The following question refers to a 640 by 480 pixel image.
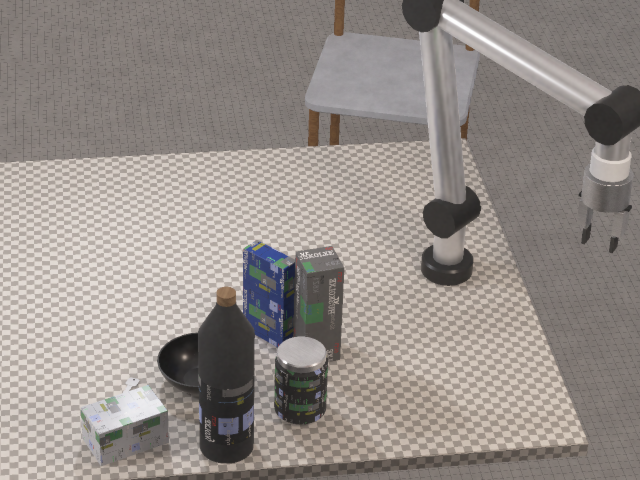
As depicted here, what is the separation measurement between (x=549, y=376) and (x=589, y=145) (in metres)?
2.45

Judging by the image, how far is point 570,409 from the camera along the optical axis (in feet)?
9.35

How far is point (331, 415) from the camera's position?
281.8cm

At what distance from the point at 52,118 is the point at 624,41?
1987 millimetres

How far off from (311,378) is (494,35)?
0.65 metres

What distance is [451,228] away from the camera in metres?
3.04

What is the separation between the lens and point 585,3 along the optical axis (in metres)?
6.06

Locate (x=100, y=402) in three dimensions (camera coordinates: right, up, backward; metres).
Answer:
(-0.353, -0.262, -2.722)

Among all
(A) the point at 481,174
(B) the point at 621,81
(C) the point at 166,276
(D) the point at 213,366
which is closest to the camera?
(D) the point at 213,366

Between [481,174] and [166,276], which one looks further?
[481,174]

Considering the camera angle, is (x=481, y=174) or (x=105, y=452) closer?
(x=105, y=452)

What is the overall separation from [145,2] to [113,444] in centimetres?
349.2

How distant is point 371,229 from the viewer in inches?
128.56

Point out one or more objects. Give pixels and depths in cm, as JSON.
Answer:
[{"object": "bottle", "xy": [226, 381], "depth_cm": 261.6}]

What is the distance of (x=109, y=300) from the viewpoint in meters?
3.06

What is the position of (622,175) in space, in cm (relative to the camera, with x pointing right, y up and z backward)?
(49.5, 10.6, -276.7)

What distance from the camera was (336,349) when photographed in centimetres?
292.1

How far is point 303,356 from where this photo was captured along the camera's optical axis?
274.4 cm
